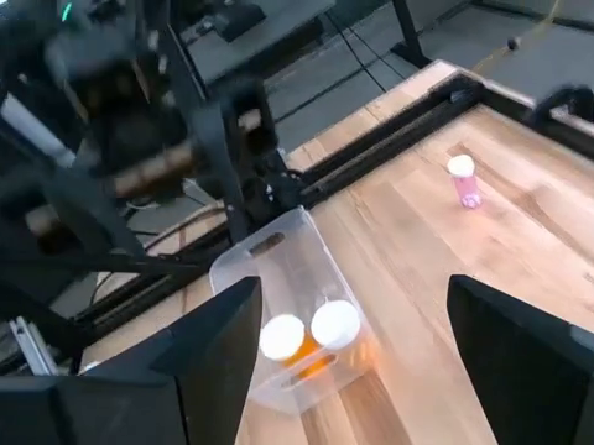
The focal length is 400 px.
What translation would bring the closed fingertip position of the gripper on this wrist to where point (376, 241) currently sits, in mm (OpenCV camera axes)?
(84, 6, 395)

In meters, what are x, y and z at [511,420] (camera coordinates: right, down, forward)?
(0.042, 0.038, 0.074)

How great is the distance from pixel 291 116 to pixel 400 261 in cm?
265.1

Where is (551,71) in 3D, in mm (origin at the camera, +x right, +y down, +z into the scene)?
(1290, -769, 1935)

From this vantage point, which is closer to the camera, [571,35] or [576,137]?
[576,137]

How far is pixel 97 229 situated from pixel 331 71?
125.82 inches

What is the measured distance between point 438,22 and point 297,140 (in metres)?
1.436

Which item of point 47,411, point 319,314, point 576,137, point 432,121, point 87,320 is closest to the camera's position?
point 47,411

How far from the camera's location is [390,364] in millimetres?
386

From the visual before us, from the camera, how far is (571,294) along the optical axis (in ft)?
1.126

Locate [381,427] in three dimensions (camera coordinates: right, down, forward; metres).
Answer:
(0.076, 0.182, 0.350)

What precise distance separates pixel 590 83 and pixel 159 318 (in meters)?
2.084

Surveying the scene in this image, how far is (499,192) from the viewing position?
460 mm

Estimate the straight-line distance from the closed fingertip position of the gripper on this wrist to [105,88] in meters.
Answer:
0.223

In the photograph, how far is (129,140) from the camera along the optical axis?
264 millimetres

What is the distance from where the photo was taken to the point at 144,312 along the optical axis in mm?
640

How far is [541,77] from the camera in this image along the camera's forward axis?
76.69 inches

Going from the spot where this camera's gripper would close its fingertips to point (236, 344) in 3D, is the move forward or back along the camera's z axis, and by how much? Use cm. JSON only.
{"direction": "back", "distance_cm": 2.4}

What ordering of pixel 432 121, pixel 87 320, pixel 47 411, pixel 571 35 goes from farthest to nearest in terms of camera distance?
pixel 571 35
pixel 87 320
pixel 432 121
pixel 47 411

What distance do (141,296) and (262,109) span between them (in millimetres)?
457

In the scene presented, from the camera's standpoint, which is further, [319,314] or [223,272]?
[223,272]

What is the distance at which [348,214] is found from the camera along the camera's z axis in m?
0.566

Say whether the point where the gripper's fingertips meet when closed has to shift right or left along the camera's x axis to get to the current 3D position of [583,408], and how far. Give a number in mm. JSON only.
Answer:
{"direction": "right", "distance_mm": 25}

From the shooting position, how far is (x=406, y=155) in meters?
0.591

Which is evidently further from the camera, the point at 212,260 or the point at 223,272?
the point at 212,260

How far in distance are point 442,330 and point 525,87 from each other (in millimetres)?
2038

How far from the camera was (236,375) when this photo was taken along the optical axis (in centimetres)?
8.5
